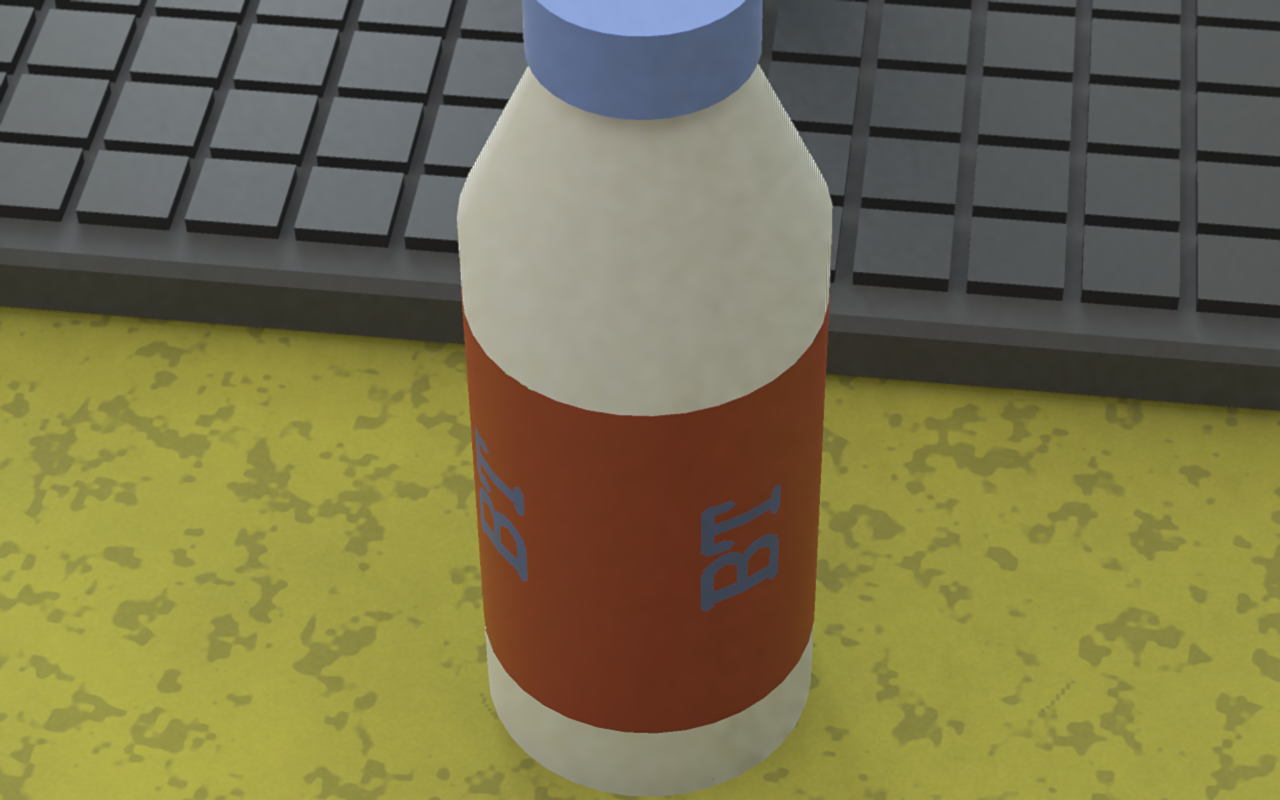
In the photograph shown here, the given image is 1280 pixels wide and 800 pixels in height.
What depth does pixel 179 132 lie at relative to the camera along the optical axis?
0.539m

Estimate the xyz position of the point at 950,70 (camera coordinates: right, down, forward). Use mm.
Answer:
(56, -59, 552)

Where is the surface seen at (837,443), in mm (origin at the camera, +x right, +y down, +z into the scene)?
(33, 7, 507)

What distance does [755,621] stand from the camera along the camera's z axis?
0.436 m

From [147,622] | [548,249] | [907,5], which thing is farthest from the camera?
[907,5]

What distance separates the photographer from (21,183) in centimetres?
53.0

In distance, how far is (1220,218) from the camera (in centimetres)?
52.0

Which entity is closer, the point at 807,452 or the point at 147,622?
the point at 807,452

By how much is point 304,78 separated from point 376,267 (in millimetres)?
49

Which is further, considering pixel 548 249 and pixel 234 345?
pixel 234 345

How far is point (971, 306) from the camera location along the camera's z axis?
20.07 inches

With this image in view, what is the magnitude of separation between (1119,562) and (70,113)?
0.200 meters

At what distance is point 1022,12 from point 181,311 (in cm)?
16.4

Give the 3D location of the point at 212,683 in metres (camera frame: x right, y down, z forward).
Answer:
(-0.066, 0.044, 0.472)

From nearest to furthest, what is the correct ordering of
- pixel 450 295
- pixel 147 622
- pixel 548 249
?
pixel 548 249 < pixel 147 622 < pixel 450 295

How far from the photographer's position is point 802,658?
0.457 m

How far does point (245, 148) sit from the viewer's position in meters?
0.536

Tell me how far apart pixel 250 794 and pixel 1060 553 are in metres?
0.134

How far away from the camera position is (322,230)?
1.707 ft

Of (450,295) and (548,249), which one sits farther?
(450,295)

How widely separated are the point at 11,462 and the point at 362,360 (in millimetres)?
61

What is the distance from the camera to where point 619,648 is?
0.432 m

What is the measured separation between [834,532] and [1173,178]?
9.2 cm
